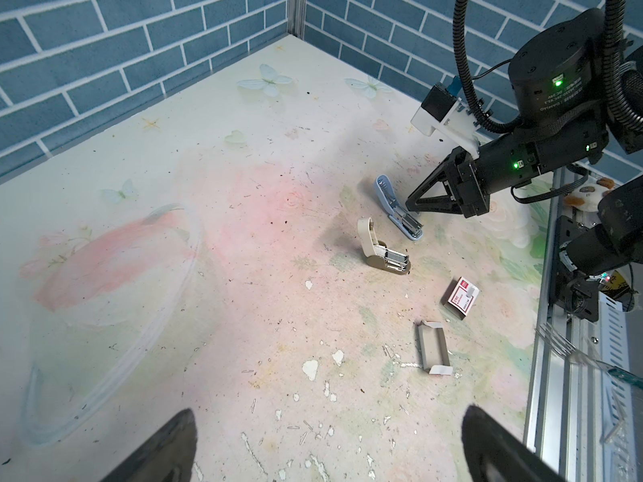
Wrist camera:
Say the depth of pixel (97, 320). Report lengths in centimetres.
approximately 29.4 cm
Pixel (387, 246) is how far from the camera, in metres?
approximately 0.410 m
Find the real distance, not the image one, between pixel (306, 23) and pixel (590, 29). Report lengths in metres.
approximately 0.693 m
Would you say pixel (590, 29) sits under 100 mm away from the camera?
no
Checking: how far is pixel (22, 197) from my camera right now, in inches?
approximately 14.3 in
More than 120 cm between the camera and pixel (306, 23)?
no
